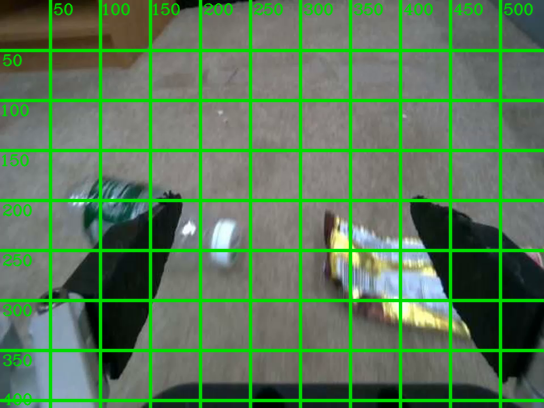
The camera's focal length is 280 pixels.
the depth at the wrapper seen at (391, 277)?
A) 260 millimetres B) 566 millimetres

A) 260 millimetres

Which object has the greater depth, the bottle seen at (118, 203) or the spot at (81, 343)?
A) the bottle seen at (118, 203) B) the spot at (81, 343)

A) the bottle seen at (118, 203)

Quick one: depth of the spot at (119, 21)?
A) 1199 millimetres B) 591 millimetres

B) 591 millimetres

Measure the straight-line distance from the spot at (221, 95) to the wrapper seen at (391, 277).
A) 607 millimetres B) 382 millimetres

B) 382 millimetres

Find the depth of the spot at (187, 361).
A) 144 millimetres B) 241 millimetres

B) 241 millimetres

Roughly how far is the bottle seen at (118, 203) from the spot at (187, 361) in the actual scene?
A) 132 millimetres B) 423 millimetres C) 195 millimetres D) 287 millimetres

A) 132 millimetres

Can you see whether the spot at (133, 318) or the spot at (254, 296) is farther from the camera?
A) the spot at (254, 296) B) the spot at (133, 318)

A) the spot at (254, 296)

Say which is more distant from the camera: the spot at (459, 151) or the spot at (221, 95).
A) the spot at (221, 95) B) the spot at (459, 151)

A) the spot at (221, 95)

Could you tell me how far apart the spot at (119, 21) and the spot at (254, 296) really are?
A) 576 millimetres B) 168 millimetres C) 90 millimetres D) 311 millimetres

A) 576 millimetres

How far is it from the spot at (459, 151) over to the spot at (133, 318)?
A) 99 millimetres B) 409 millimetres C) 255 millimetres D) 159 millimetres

B) 409 millimetres

